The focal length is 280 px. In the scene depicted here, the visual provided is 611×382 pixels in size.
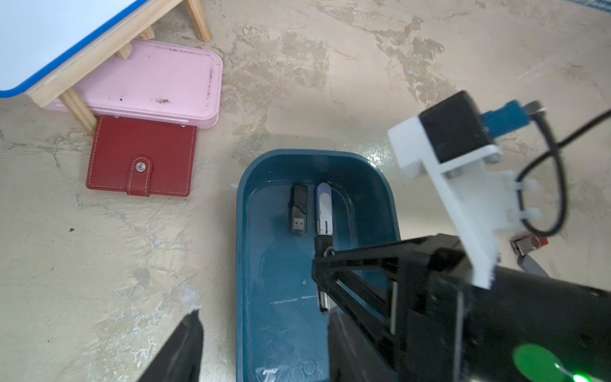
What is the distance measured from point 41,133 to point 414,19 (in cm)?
55.4

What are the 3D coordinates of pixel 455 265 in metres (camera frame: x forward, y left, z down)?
(0.155, -0.074, 0.035)

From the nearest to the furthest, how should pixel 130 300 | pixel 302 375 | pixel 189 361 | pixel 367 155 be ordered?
pixel 189 361, pixel 130 300, pixel 302 375, pixel 367 155

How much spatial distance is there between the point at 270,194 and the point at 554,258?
16.26 inches

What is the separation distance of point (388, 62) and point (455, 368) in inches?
15.81

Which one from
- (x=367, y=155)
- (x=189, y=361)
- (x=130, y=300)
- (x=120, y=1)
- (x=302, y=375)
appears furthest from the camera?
(x=367, y=155)

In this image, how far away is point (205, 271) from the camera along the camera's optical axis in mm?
285

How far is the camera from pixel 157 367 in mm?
68

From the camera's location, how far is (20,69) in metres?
0.18

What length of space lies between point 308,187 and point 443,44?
0.35 m

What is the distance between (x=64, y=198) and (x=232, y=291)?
195mm

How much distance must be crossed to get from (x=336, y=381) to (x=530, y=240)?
1.478ft

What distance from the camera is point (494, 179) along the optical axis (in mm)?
157

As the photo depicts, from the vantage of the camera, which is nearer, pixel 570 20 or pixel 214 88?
pixel 214 88

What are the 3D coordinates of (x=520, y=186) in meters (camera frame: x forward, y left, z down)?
(0.157, -0.108, -0.003)

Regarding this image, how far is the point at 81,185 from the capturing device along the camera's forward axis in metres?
0.26

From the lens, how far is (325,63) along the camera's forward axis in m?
0.40

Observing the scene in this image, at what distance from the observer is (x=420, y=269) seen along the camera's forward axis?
0.15 m

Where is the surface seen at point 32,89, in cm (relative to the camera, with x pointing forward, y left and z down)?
(19.0, 21.9, -7.6)

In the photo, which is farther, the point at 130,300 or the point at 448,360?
the point at 130,300

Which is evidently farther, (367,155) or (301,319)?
(367,155)

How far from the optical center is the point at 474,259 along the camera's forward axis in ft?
0.47

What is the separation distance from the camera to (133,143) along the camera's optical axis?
0.891 ft
